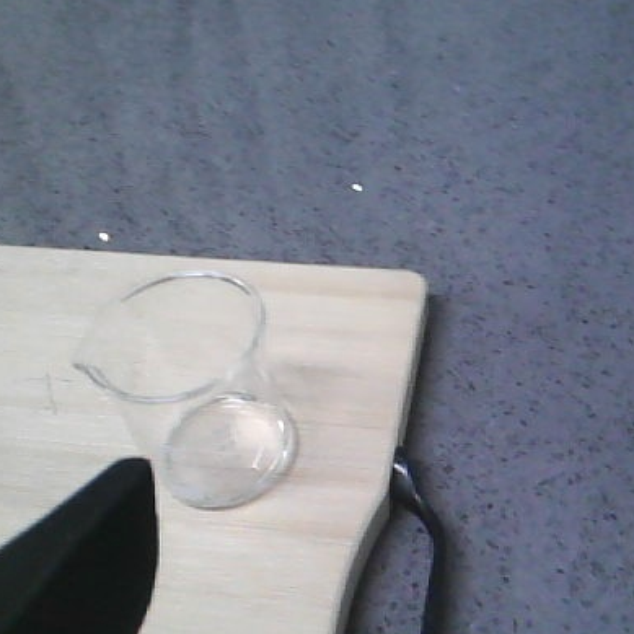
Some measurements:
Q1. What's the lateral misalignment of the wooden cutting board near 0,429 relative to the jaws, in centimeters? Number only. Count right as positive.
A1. -14.0

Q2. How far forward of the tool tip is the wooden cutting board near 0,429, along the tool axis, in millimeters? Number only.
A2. 145

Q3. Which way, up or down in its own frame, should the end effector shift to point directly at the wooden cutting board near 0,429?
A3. down

